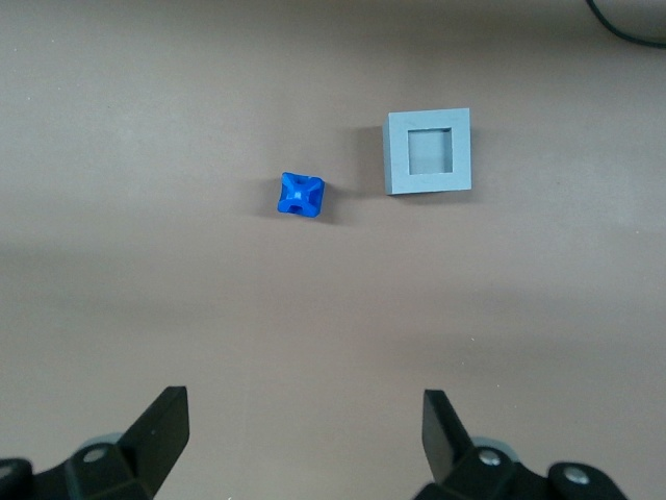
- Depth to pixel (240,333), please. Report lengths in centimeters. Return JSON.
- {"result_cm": 56.0}
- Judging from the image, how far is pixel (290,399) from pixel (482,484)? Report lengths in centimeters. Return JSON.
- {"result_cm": 51.8}
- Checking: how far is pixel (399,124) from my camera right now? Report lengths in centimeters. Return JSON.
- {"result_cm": 44.9}
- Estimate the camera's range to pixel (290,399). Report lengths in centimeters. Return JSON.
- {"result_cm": 57.0}
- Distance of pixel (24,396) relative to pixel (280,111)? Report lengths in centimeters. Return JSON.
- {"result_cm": 54.5}
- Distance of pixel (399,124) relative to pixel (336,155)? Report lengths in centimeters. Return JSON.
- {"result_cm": 10.8}
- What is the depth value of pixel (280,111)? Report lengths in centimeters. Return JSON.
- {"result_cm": 52.2}
